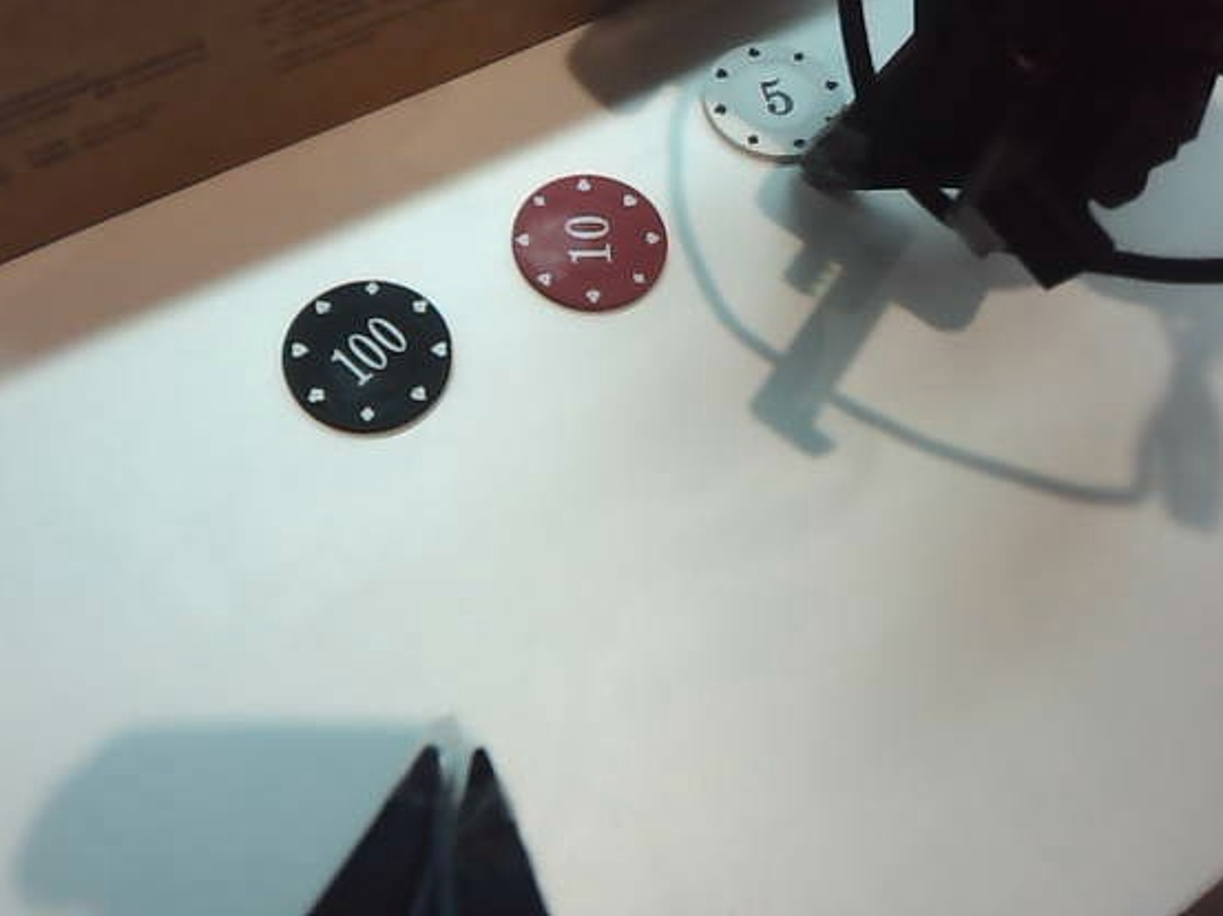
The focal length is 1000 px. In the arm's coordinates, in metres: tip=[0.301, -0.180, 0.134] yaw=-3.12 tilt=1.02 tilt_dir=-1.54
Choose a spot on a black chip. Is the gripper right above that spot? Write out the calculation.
Black chip: pixel (363, 357)
Spot straight below the gripper: (490, 872)
Gap right in the image ≈ -0.035 m
Gap up in the image ≈ 0.105 m
Image right, in the arm's axes = (cos(yaw), sin(yaw)) = (cos(-3.12), sin(-3.12)) = (-1.000, -0.022)
Image up, in the arm's axes = (-sin(yaw), cos(yaw)) = (0.022, -1.000)
Move = gap right × image right + gap up × image up = -0.035 × (-1.000, -0.022) + 0.105 × (0.022, -1.000) = (0.037, -0.104) m
Target = tip + move = (0.301, -0.180) + (0.037, -0.104) = (0.338, -0.284) m
Distance to move = √(0.037² + (-0.104)²) = 0.110 m
Lined up (within 0.02 m)? 0.110 ≥ 0.02, so no
